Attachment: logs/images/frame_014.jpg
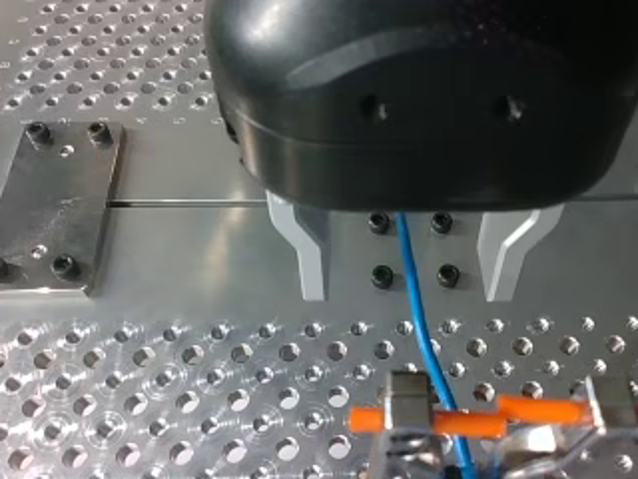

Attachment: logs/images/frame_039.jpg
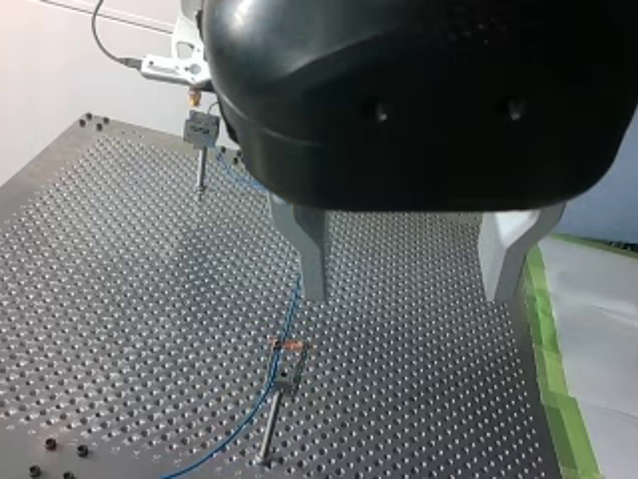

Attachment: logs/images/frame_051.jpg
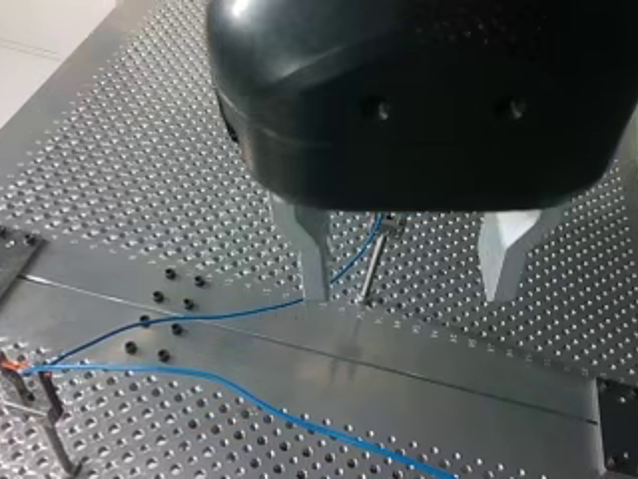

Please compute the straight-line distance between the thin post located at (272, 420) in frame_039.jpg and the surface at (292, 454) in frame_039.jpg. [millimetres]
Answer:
67
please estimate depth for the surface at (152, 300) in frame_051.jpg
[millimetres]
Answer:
602
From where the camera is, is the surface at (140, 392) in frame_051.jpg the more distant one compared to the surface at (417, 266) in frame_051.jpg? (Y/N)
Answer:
N.
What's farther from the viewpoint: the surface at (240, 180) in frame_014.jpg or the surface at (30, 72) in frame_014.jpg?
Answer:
surface at (30, 72) in frame_014.jpg
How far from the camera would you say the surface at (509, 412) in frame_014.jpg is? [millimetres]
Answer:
79
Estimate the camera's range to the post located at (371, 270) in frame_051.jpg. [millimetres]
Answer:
598
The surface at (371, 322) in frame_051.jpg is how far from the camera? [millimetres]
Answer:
617
